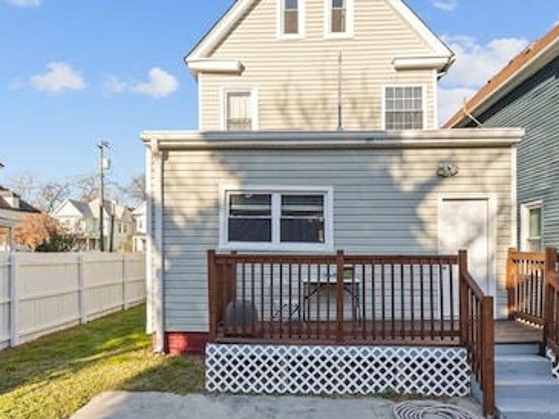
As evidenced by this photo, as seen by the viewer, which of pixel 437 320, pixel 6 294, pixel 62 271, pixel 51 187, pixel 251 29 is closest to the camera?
pixel 437 320

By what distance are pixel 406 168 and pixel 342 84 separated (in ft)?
16.5

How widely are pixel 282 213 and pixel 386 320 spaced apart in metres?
2.28

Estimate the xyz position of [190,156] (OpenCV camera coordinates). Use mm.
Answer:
(-1408, -848, 6753)

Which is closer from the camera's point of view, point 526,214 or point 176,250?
point 176,250

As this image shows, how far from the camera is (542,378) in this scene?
474 centimetres

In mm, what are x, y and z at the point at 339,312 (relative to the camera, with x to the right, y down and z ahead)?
(742, 1264, 5124)

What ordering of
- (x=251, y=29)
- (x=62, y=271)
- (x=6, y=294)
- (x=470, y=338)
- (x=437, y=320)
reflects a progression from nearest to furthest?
(x=470, y=338)
(x=437, y=320)
(x=6, y=294)
(x=62, y=271)
(x=251, y=29)

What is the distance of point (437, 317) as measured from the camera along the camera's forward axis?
626 centimetres

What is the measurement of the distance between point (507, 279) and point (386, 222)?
197 cm

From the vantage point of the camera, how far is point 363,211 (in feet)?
21.6

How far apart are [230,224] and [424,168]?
320cm

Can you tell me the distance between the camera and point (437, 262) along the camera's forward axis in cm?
511

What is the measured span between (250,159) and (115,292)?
7.43 meters

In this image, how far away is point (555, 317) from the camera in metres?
4.89

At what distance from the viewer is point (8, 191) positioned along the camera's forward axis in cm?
3021

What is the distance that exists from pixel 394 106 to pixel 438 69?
1460 millimetres

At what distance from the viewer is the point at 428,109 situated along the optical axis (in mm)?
10620

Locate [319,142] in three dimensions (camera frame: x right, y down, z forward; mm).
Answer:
(630, -1034, 6493)

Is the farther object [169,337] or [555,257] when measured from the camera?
[169,337]

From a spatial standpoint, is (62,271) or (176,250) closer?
(176,250)

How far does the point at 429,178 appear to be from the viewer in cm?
653

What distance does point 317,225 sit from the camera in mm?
6711
